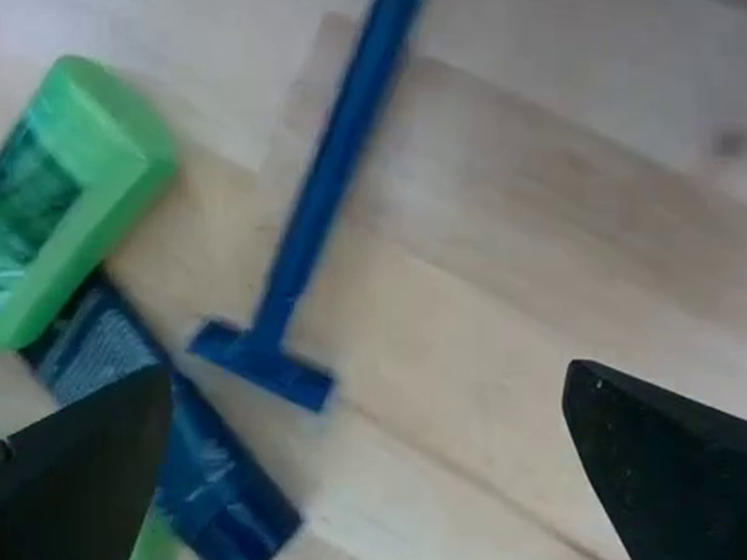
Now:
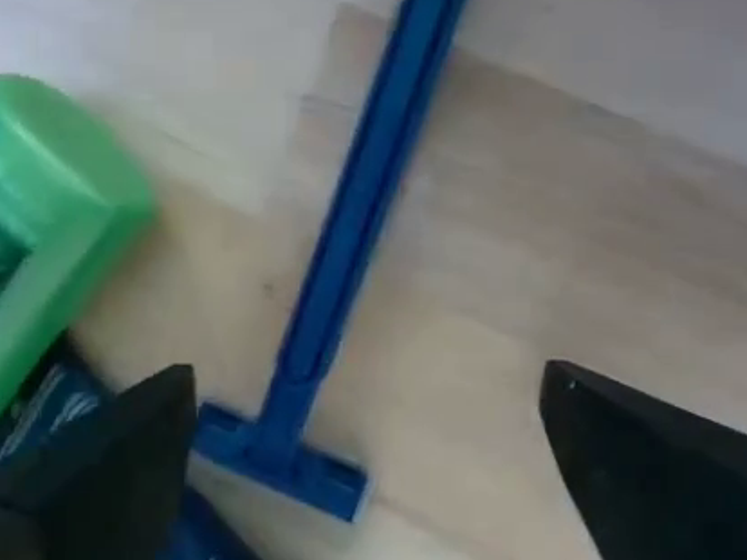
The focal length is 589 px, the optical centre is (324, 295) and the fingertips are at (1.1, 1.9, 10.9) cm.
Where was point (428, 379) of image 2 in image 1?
[384, 303]
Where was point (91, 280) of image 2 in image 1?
[126, 216]
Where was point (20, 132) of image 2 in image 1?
[83, 100]
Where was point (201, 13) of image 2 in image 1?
[220, 13]
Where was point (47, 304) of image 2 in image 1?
[95, 230]
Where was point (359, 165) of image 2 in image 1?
[332, 132]
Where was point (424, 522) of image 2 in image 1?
[381, 421]
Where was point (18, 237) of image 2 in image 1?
[77, 177]
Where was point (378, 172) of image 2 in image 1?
[346, 138]
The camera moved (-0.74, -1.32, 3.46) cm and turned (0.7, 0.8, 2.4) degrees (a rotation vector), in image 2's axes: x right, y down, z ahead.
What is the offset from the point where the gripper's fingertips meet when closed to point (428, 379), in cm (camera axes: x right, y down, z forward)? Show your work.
Same point in image 1: (384, 303)
Lens distortion: small
Corrected for the turn = (384, 303) rotated by (-0.7, -0.8, -2.4) degrees = (376, 308)
Shift in y = 308 - 379 = -71 px
Pixels from centre = 308 - 295 = 13 px
Depth = (focal length * move down - pixels from centre * move ahead) / shift = (589 * (-1.32) - 13 * 3.46) / (-71) = (-777.48 - 44.98) / (-71) = -822.46 / (-71) = 11.6 cm
Right of the camera = (x - centre x) * depth / focal length = (428 - 324) * 11.6 / 589 = 2.0 cm
Down from the camera = (y - centre y) * depth / focal length = (379 - 295) * 11.6 / 589 = 1.7 cm
From the fingertips = (right, down, depth) - fingertips = (2.0, 1.7, 11.6) - (1.1, 1.9, 10.9) = (0.9, -0.2, 0.7) cm
Between the fingers? maybe
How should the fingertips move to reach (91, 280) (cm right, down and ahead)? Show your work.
Same point in image 1: (126, 216)
Lens distortion: small
Corrected for the turn = (126, 216) rotated by (-0.7, -0.8, -2.4) degrees = (114, 232)
Shift in y = 232 - 280 = -48 px
Pixels from centre = 232 - 295 = -63 px
Depth = (focal length * move down - pixels from centre * move ahead) / shift = (589 * (-1.32) - (-63) * 3.46) / (-48) = (-777.48 - (-217.98)) / (-48) = -559.5 / (-48) = 11.7 cm
Right of the camera = (x - centre x) * depth / focal length = (91 - 324) * 11.7 / 589 = -4.6 cm
Down from the camera = (y - centre y) * depth / focal length = (280 - 295) * 11.7 / 589 = -0.3 cm
From the fingertips = (right, down, depth) - fingertips = (-4.6, -0.3, 11.7) - (1.1, 1.9, 10.9) = (-5.7, -2.2, 0.8) cm
Between the fingers? no
